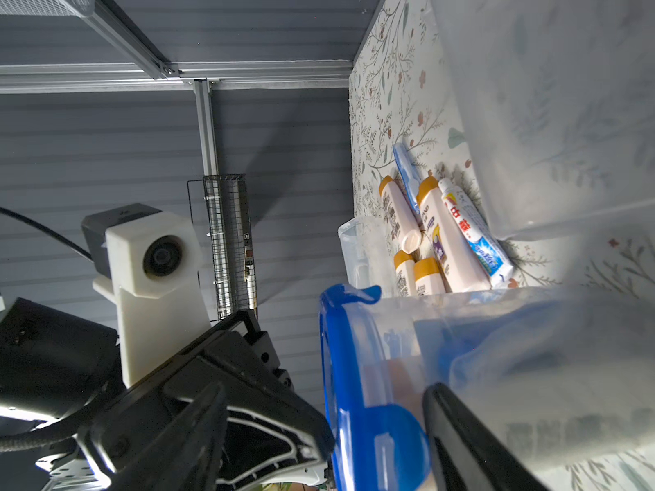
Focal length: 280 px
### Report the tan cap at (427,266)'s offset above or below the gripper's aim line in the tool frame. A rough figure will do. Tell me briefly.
You'd move 7 centimetres down.

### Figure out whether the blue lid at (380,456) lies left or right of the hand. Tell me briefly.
Right for the blue lid at (380,456).

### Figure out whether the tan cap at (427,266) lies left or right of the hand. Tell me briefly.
Right for the tan cap at (427,266).

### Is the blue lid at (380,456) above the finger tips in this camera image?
No.

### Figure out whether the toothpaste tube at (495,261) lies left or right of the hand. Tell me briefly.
Right for the toothpaste tube at (495,261).

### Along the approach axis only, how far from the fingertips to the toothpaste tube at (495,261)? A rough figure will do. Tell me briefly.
About 12 centimetres.

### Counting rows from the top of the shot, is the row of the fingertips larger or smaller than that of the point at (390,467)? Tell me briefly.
The row number is smaller for the fingertips.

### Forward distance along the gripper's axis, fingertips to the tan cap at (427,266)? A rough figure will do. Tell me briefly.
20 centimetres ahead.

